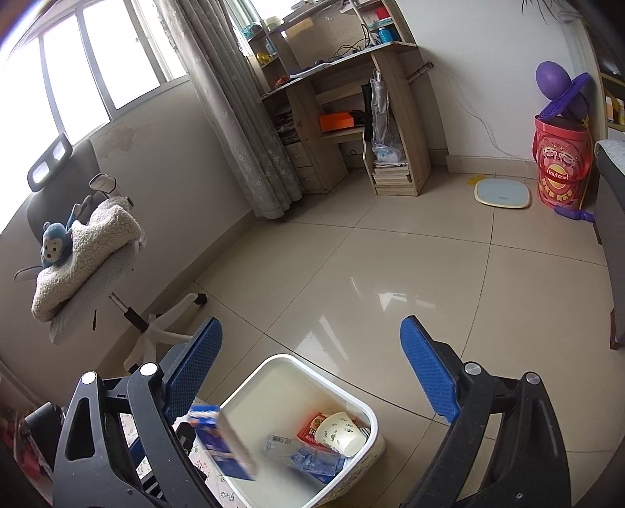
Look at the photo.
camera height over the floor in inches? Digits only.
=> 22.6
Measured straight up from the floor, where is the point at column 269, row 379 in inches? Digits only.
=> 9.7
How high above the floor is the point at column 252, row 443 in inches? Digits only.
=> 6.4
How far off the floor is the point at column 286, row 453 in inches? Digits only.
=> 3.6
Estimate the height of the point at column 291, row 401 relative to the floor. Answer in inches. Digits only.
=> 6.8
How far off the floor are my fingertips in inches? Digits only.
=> 18.7
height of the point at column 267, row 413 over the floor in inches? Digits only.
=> 7.7
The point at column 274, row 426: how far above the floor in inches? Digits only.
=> 5.9
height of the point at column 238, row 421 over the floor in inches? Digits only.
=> 9.2
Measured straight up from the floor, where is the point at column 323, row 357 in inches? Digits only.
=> 0.0
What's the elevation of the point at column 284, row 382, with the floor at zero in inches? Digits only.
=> 8.8
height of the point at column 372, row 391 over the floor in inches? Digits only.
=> 0.0
